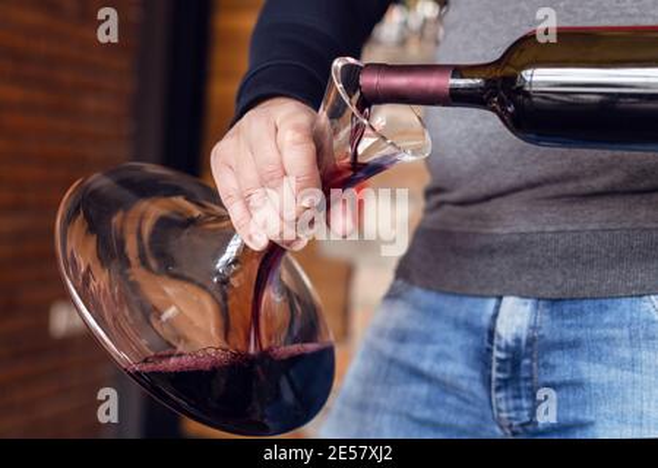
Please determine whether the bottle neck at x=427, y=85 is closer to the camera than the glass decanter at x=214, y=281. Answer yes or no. Yes.
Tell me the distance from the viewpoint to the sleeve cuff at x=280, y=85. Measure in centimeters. Around 102.4 centimeters.
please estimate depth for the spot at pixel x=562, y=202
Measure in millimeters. Around 1098 millimeters.
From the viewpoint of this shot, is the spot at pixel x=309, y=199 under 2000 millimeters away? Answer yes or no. Yes.
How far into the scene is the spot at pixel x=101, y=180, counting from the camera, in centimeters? Around 105.0 centimeters.
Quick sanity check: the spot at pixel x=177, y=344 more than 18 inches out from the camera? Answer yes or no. Yes.
